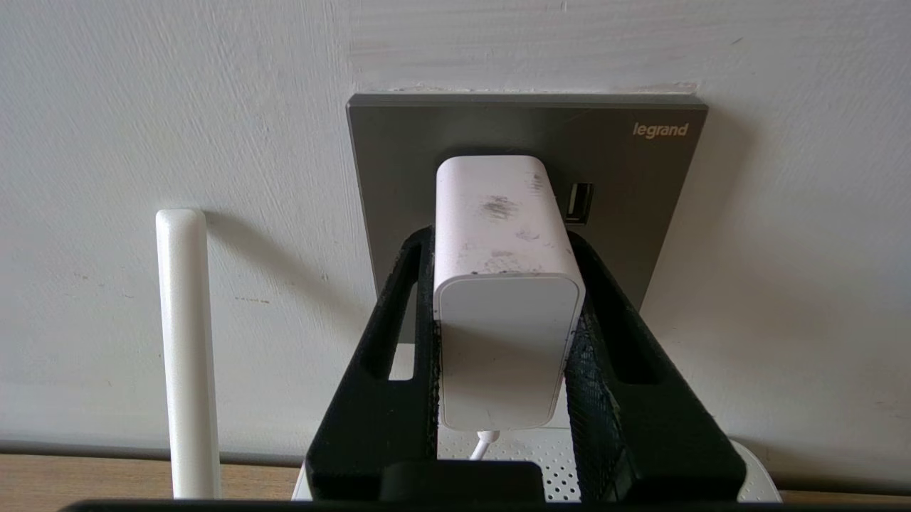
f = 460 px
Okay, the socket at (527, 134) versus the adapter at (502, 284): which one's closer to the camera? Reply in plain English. Should be the adapter.
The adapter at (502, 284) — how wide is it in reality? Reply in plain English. I'd estimate 3.0 cm.
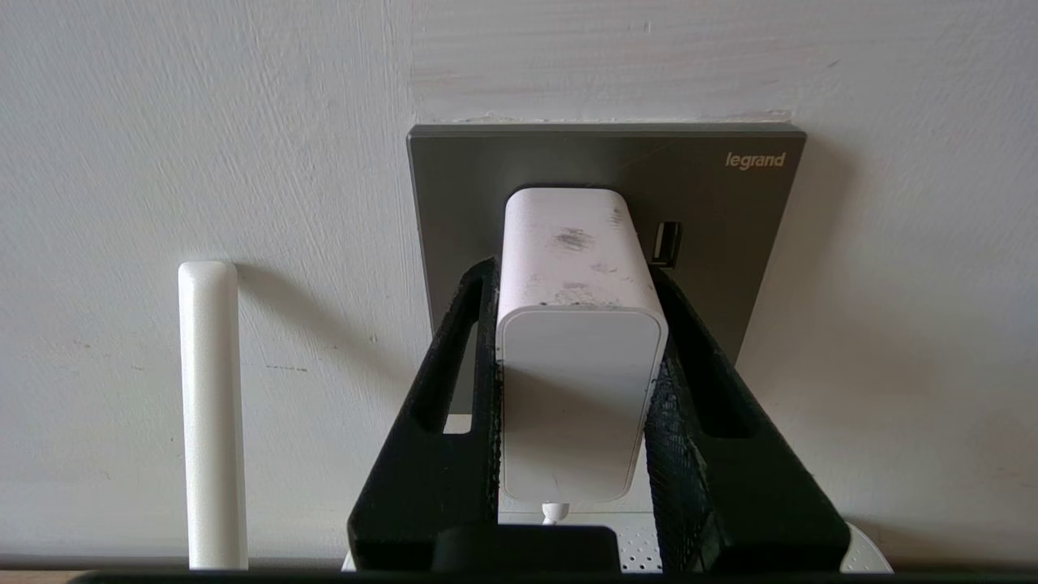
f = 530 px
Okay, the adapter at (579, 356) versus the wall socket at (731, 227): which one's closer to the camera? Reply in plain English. Should be the adapter.
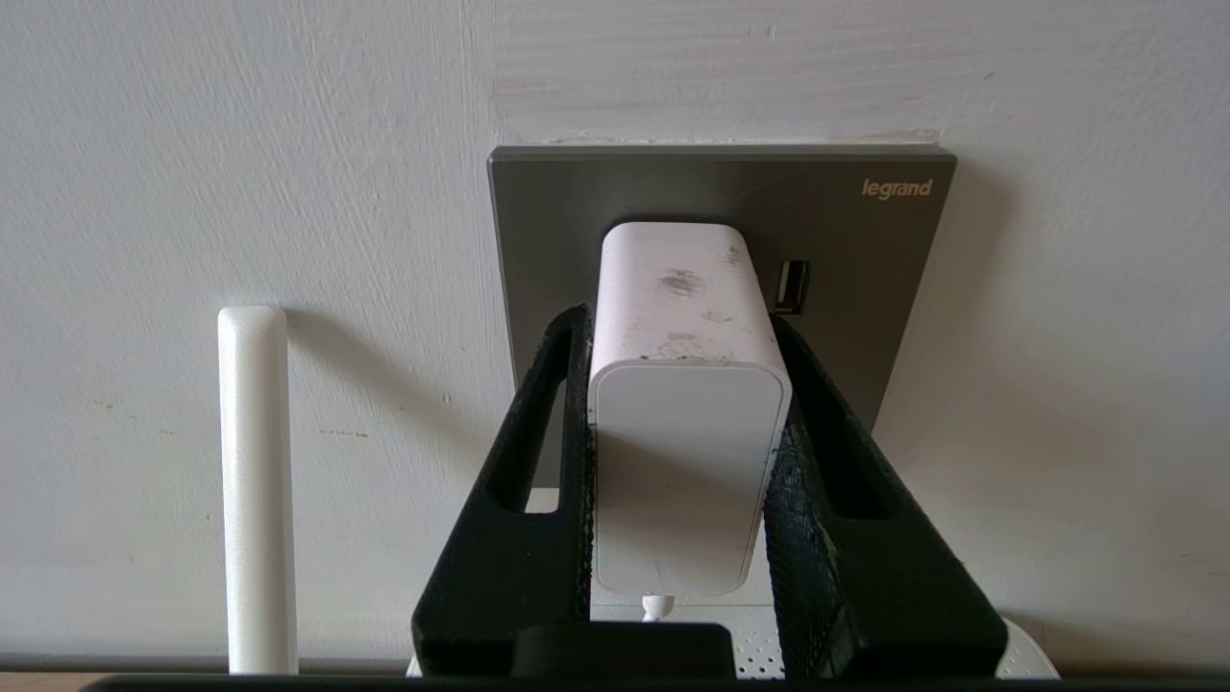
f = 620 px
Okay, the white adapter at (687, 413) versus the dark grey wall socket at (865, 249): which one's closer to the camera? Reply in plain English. Should be the white adapter.
